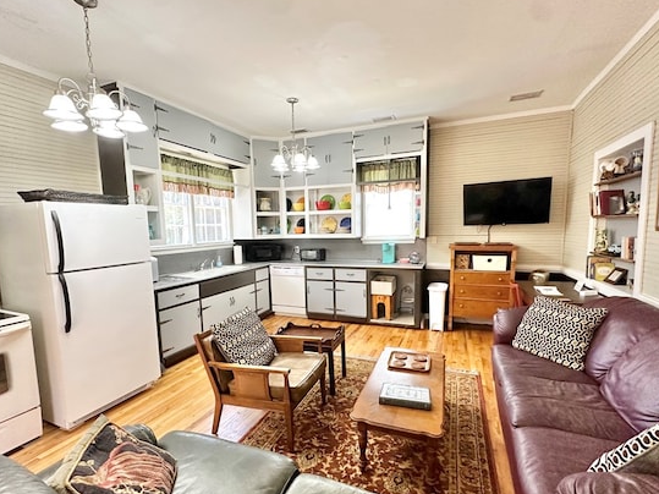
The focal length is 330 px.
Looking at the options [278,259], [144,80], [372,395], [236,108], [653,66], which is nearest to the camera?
[372,395]

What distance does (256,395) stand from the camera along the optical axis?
215cm

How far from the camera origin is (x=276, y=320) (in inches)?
198

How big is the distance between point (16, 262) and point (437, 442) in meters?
3.14

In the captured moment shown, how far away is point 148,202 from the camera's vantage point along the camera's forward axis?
3651 millimetres

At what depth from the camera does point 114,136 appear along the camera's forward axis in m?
2.15

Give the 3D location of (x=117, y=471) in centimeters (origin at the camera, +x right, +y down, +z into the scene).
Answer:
(-72, 76, 107)

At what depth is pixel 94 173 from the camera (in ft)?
11.0

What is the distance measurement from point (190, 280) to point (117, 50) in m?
2.19

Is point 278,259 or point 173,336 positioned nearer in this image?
point 173,336

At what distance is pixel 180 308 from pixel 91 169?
1.66 m

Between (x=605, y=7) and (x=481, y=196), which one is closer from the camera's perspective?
(x=605, y=7)

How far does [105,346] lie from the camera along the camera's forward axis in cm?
258

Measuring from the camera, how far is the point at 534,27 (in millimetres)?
2552

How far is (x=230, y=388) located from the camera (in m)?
2.22

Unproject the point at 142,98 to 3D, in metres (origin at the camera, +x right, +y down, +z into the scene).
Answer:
(-1.93, -1.52, 3.44)

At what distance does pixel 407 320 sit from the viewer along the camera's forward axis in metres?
4.69

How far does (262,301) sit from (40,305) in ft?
9.69

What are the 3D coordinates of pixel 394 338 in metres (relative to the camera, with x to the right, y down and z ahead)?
(0.83, 1.19, 4.24)

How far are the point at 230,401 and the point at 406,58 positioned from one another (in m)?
3.11

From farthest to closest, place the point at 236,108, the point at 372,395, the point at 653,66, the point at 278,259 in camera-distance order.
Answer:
1. the point at 278,259
2. the point at 236,108
3. the point at 653,66
4. the point at 372,395

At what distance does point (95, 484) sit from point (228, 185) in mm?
4546
